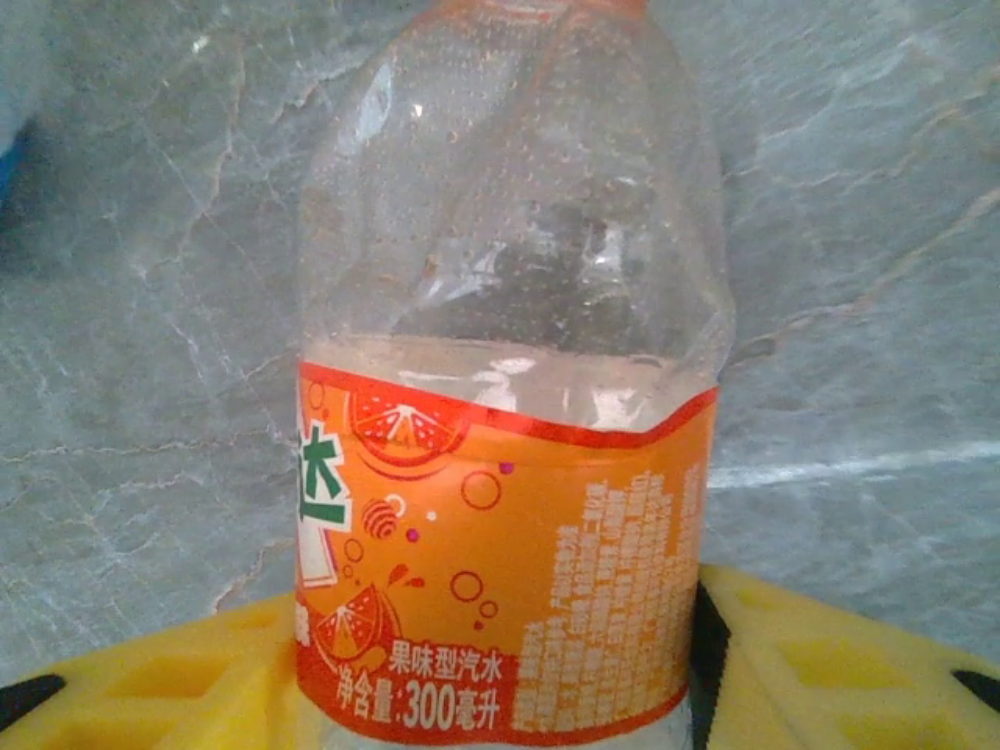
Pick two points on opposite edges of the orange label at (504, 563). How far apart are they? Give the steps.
Actual span ≈ 4.9 cm
Edges: (299, 550), (695, 576)
Apparent span = √((695 - 299)² + (576 - 550)²) = 397 px
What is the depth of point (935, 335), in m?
0.127
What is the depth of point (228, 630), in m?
0.075
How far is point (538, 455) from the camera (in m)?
0.066
